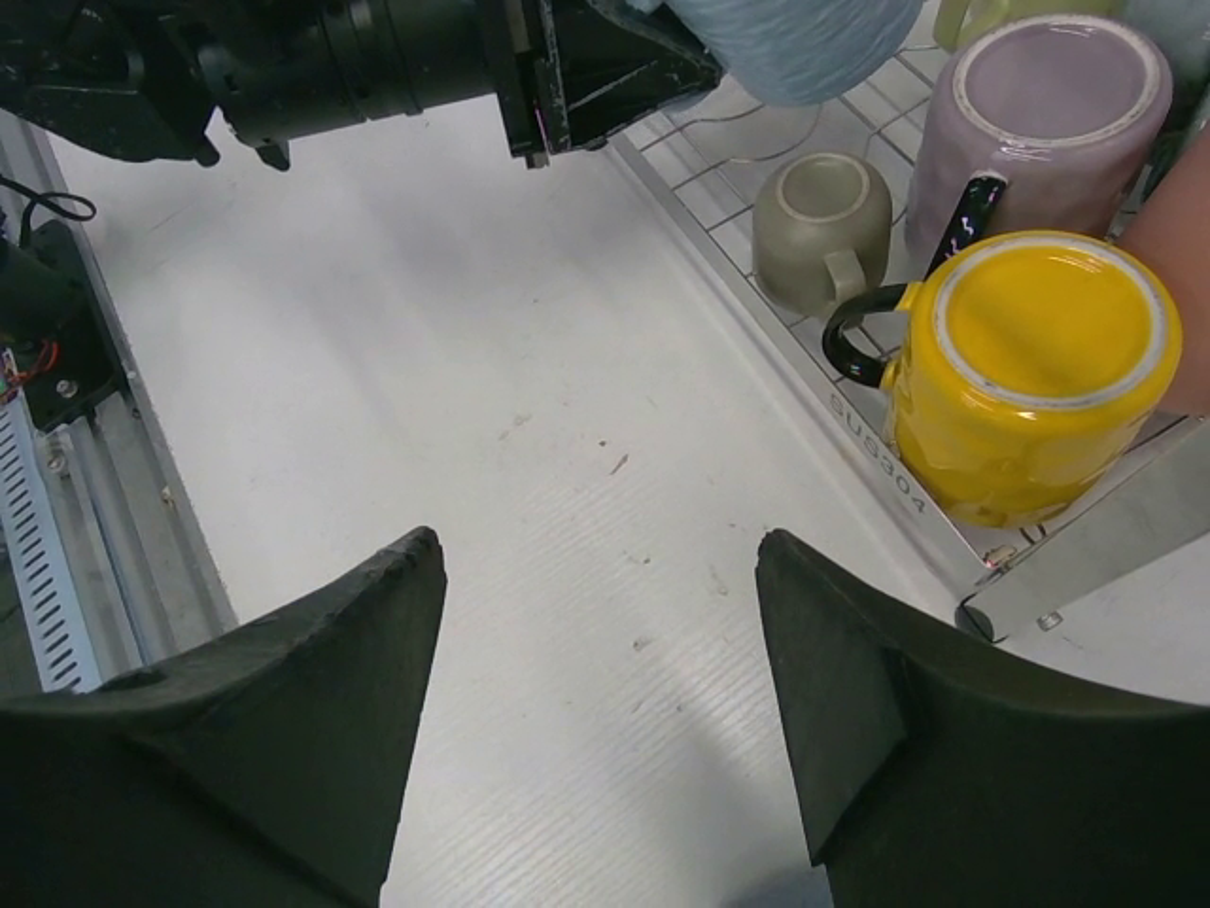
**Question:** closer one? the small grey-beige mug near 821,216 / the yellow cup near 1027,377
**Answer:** The yellow cup.

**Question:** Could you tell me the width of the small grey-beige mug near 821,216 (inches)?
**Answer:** 2.4 inches.

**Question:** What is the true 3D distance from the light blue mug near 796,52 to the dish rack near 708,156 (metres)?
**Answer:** 0.179 metres.

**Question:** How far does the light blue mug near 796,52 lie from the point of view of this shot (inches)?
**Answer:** 11.7 inches.

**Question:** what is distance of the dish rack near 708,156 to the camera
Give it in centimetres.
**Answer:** 47.3 centimetres.

